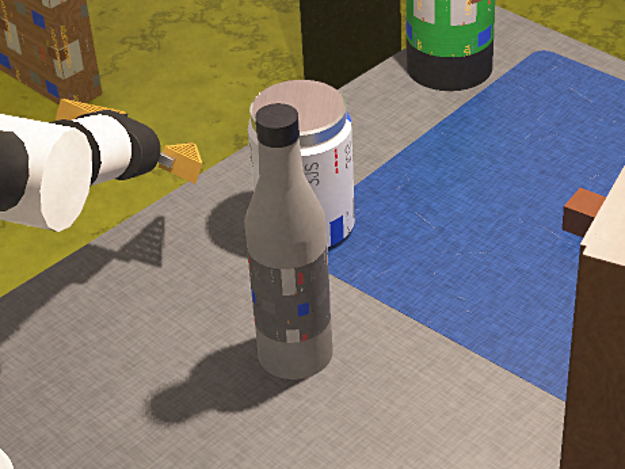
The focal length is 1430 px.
Measured from the camera, the spot at pixel (307,125) is 116.1 cm away.
Measured from the camera, the bottle seen at (288,254) is 103.8 cm away.
Measured from the camera, the spot at pixel (544,457) is 104.5 cm away.
Measured from the camera, the spot at pixel (229,239) is 125.6 cm away.
